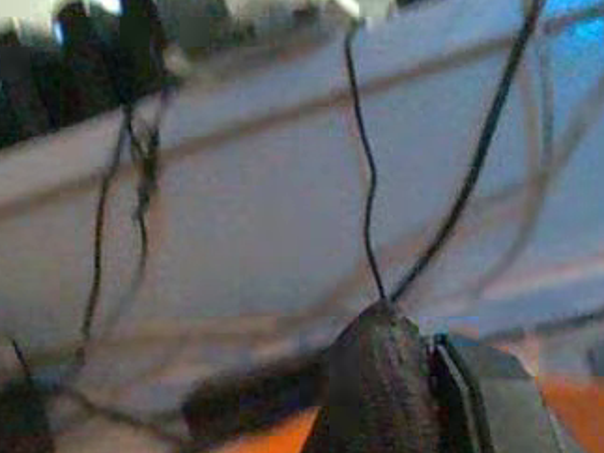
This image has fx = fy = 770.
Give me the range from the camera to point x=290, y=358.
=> 53.9 cm
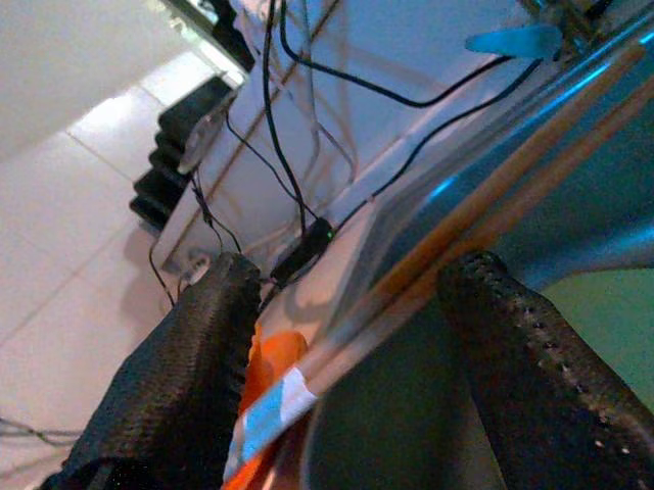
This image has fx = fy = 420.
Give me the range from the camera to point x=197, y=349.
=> 6.7 cm
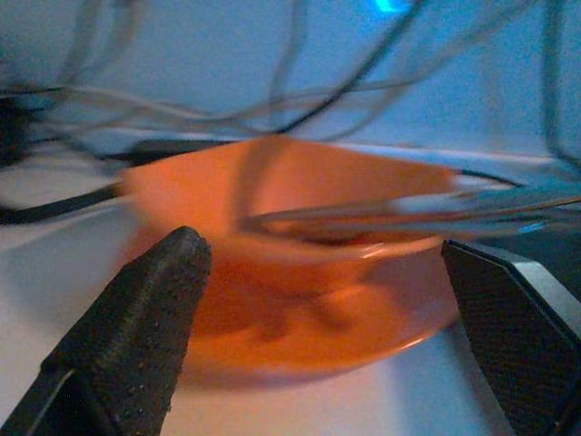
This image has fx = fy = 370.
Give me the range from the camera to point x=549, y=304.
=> 6.5 cm
